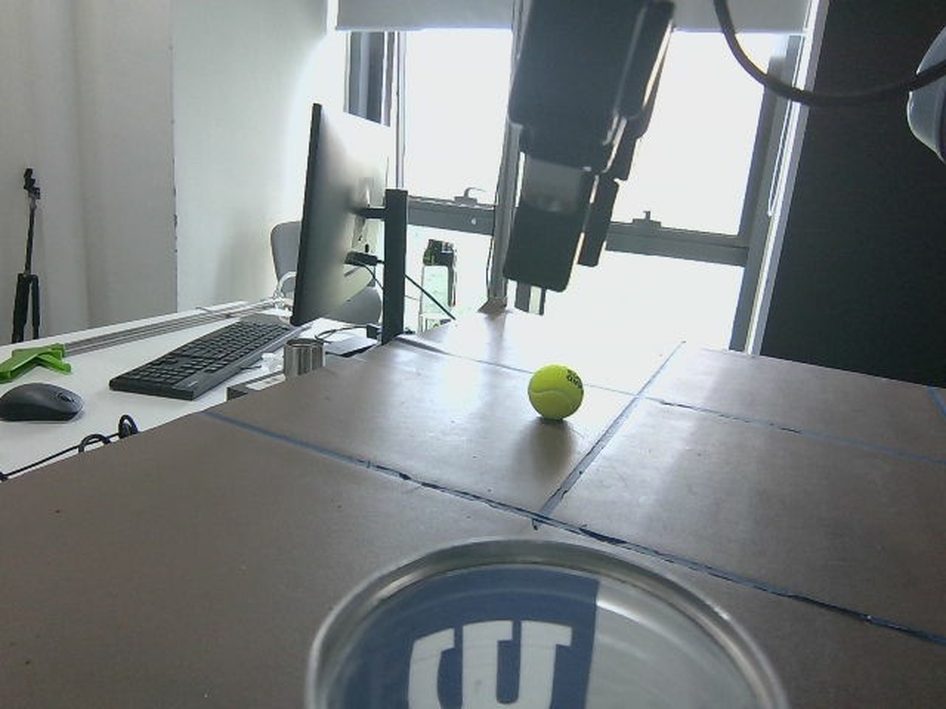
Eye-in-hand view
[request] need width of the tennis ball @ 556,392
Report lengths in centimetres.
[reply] 6.8 cm
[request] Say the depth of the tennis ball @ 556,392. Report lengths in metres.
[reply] 0.802 m
